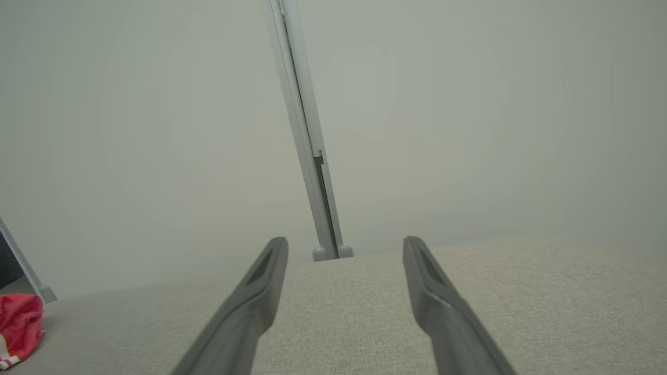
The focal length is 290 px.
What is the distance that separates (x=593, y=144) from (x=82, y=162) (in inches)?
51.22

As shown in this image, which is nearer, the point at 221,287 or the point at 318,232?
the point at 221,287

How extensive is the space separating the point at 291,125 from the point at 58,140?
25.35 inches

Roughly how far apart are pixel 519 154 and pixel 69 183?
3.951 ft

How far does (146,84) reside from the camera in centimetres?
72.4

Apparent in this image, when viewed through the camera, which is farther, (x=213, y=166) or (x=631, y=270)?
(x=213, y=166)

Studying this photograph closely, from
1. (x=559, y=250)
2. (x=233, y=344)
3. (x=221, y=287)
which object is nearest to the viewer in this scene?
(x=233, y=344)

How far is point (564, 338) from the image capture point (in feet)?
0.749

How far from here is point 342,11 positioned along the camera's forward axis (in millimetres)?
643

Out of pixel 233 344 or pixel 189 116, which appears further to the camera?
pixel 189 116

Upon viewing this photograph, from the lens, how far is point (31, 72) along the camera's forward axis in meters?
0.738

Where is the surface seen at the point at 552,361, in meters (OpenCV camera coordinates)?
(0.178, 0.140, 0.209)

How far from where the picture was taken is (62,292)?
93.5 centimetres

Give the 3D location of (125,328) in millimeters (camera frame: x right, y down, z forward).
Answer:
(-280, 189, 366)

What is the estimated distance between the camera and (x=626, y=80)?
0.608 meters

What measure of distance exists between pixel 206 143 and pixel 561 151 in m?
0.863

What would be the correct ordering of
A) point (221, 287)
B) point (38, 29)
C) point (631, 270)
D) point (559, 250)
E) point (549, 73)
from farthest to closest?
1. point (38, 29)
2. point (549, 73)
3. point (221, 287)
4. point (559, 250)
5. point (631, 270)

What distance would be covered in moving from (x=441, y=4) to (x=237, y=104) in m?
0.496

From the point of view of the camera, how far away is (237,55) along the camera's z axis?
0.688 m

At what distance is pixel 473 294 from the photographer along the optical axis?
0.310 m

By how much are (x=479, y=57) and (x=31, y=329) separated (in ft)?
2.999

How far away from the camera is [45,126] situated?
0.775 m

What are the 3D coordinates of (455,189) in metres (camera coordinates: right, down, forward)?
(0.306, 0.006, 0.717)
